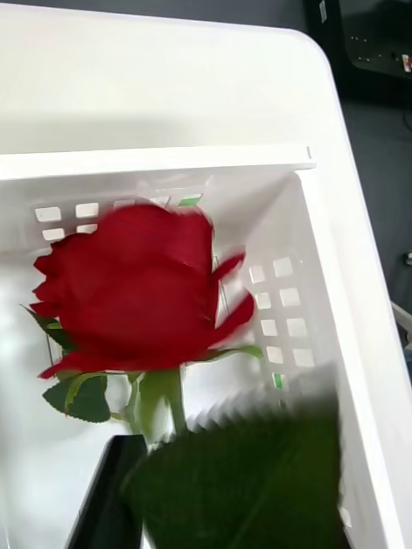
the surface at <382, 408> depth estimate:
385 millimetres.
depth reading for the perforated white box at pixel <283, 300>:
294 millimetres.
spatial distance the surface at <333, 118> to the surface at <62, 491>:
474 millimetres.
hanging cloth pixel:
No hanging cloth in this image.
